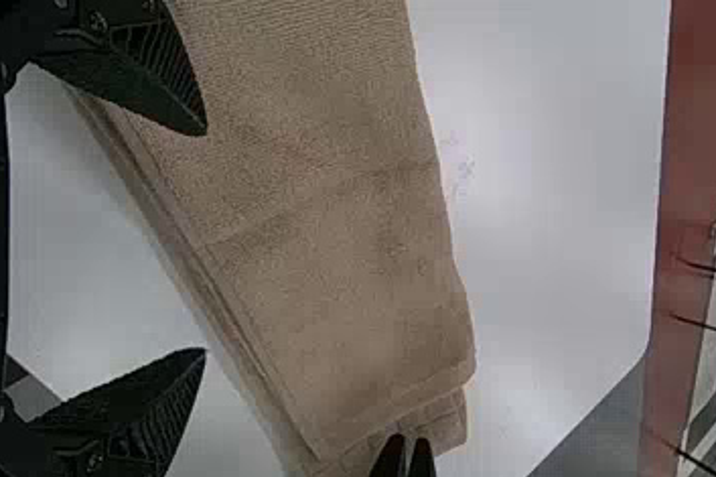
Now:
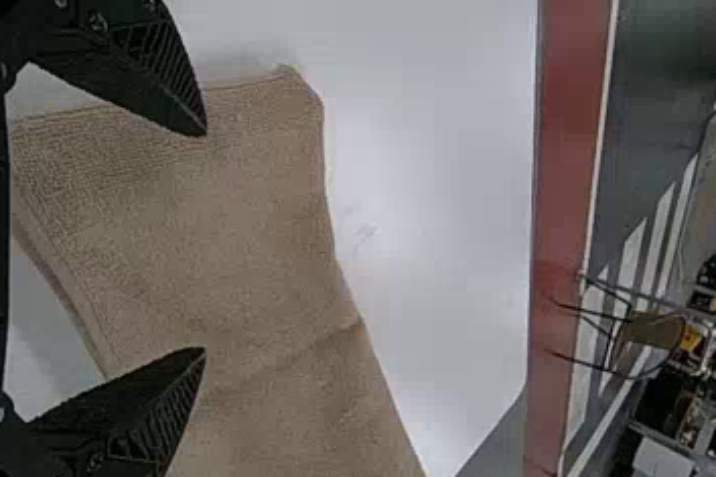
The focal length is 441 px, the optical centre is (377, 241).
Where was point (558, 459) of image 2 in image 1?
[683, 432]
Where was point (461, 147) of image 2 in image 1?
[574, 70]
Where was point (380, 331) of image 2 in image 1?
[480, 282]
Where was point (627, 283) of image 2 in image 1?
out of view
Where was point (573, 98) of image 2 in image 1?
[714, 18]
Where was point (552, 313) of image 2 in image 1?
[679, 273]
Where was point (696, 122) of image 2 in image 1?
out of view
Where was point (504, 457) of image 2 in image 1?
[617, 425]
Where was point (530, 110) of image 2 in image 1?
[663, 21]
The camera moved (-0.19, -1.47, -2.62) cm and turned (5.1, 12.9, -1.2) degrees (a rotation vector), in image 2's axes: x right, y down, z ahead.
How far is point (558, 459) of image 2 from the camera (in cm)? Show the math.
Same point in image 1: (683, 432)
Lens distortion: small
Without the rotation = (683, 432) rotated by (-5.1, -12.9, 1.2) degrees = (559, 460)
Disparity in x = 559 - 558 = 1 px, too small to triangulate
Depth by eye: about 469.3 cm
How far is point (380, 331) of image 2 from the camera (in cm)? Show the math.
Same point in image 1: (480, 282)
Lens distortion: small
Without the rotation = (480, 282) rotated by (-5.1, -12.9, 1.2) degrees = (378, 322)
Disparity in y = 322 - 331 = -9 px, too small to triangulate
Depth by eye: about 44.3 cm
